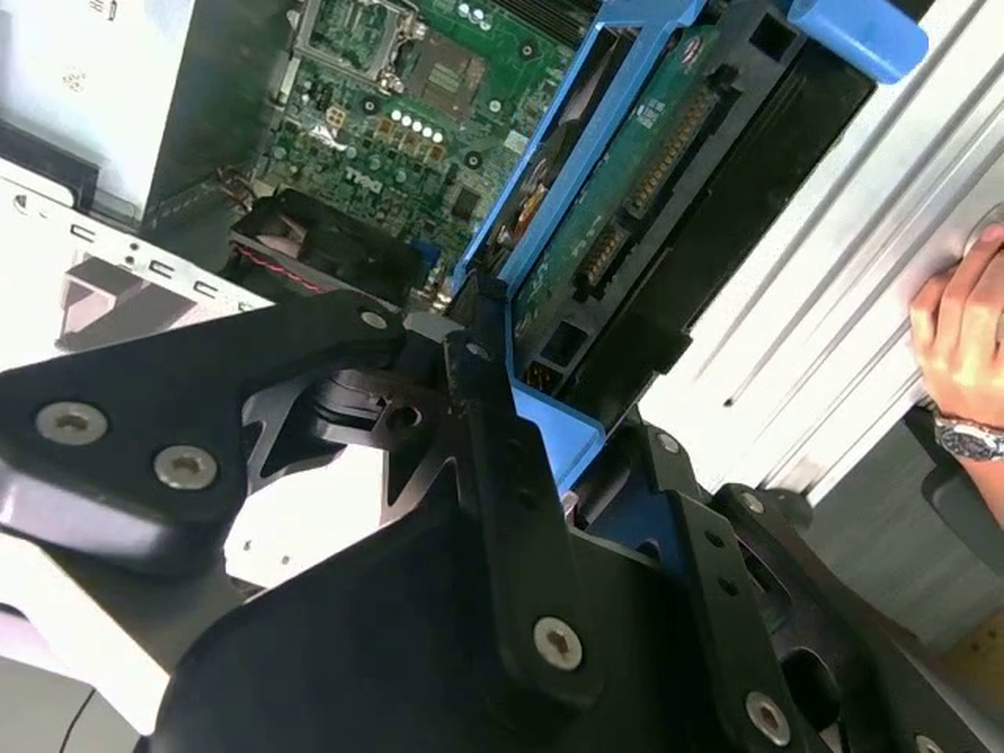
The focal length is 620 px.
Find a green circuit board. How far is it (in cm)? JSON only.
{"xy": [419, 101], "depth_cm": 39.7}
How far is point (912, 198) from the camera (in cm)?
43.7
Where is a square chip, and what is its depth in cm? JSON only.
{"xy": [447, 74], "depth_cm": 38.9}
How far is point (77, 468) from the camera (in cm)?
6.4
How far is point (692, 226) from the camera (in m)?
0.118
